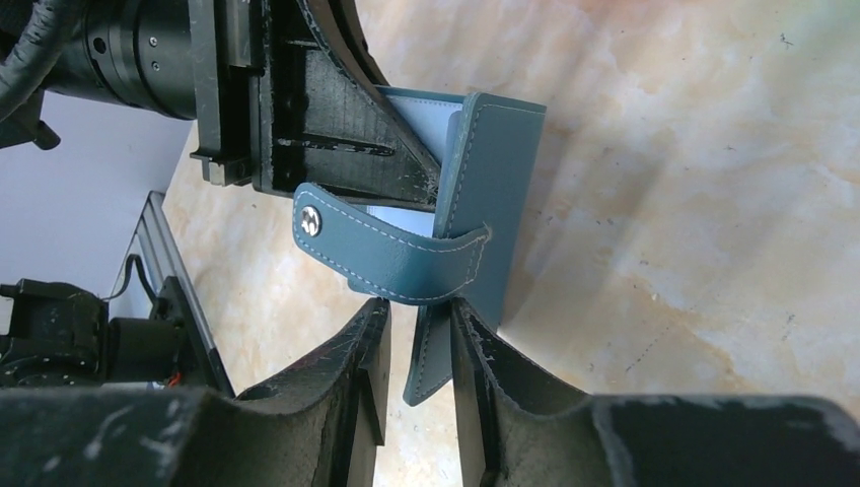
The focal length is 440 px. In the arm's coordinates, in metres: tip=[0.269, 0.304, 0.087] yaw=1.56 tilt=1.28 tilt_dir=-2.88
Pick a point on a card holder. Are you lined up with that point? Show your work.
Card holder: at (410, 268)
Spot straight below the gripper: (526, 328)
Offset right in the picture ≈ 0.017 m (as if seen from straight overhead; perspective puts the point's pixel left of the landing spot)
Offset up in the picture ≈ 0.006 m
Picture right, in the arm's axes = (cos(yaw), sin(yaw)) = (cos(1.56), sin(1.56)) = (0.011, 1.000)
Picture up, in the arm's axes = (-sin(yaw), cos(yaw)) = (-1.000, 0.011)
Move = offset right × picture right + offset up × picture up = 0.017 × (0.011, 1.000) + 0.006 × (-1.000, 0.011) = (-0.006, 0.017) m
New position = tip + move = (0.269, 0.304) + (-0.006, 0.017) = (0.263, 0.321) m
Length of the move = √((-0.006)² + 0.017²) = 0.018 m
Lined up (within 0.02 m)? 0.018 < 0.02, so yes
